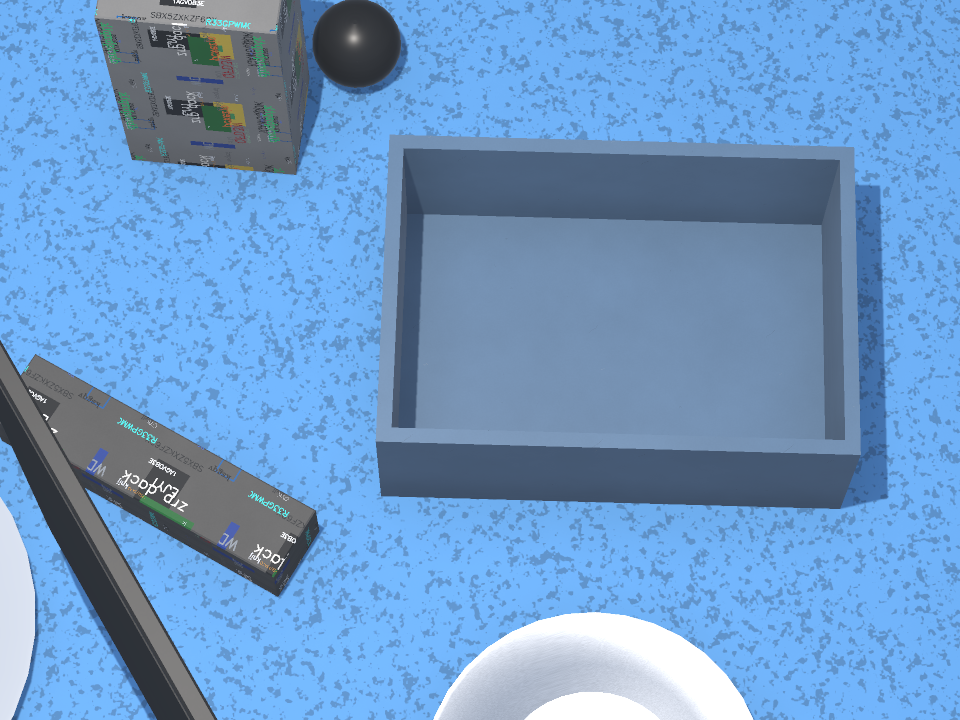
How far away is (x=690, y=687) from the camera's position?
1493mm

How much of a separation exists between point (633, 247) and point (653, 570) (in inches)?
7.49

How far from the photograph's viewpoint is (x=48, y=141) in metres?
1.625

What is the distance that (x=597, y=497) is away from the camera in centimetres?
153.8

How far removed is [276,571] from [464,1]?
1.236 feet

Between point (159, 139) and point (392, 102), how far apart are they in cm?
14.0

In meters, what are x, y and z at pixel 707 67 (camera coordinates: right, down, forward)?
(0.133, -0.171, 1.642)

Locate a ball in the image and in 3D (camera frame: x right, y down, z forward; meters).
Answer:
(356,43), at (-0.070, -0.179, 1.594)

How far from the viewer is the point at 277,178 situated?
1.616 metres

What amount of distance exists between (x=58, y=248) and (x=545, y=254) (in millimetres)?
277

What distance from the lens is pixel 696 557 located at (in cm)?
153.4

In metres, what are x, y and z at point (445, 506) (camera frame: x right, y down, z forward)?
(-0.019, 0.080, 1.544)

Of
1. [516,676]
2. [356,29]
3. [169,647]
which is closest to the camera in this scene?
[169,647]

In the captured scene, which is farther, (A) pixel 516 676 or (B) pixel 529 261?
(B) pixel 529 261

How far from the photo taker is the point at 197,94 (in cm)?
153.2

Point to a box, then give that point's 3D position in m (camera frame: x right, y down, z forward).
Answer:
(173,480), at (-0.164, 0.065, 1.510)

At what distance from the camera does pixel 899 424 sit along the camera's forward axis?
1.562 m

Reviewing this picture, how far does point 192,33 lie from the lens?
1.465 m

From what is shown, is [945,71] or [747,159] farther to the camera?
[945,71]
